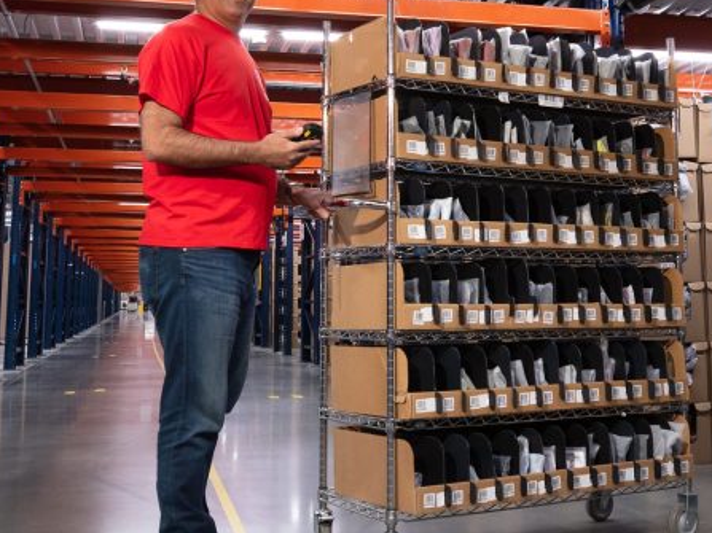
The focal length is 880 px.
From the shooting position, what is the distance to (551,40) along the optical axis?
15.0ft

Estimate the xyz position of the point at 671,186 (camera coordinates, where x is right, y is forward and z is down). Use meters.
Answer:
(1.77, 4.80, -0.45)

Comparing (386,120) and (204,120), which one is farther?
(386,120)

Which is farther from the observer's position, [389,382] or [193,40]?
[389,382]

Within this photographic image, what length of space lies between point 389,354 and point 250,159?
3.97ft

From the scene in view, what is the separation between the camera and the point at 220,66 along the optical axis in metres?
3.38

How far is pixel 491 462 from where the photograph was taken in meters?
4.17

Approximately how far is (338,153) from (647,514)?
284 cm

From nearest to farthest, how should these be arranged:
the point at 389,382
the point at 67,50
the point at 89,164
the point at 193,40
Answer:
the point at 193,40, the point at 389,382, the point at 67,50, the point at 89,164

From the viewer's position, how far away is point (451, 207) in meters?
4.21

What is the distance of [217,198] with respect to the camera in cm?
333

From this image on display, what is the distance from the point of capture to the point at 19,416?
33.2ft

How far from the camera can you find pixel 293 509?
17.8 feet

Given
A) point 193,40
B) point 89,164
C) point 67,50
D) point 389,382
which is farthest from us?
point 89,164

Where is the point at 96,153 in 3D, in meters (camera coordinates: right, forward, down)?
(-4.18, 14.32, -1.85)

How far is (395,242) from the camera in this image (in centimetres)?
398

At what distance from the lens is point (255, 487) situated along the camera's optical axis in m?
6.11

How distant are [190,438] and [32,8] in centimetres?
584

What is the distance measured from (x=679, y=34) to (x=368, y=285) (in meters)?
6.34

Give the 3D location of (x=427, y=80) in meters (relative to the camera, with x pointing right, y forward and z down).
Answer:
(0.34, 4.09, -0.89)

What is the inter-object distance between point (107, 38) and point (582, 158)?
8022 millimetres

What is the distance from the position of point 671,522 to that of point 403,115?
2.55m

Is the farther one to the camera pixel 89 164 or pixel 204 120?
pixel 89 164
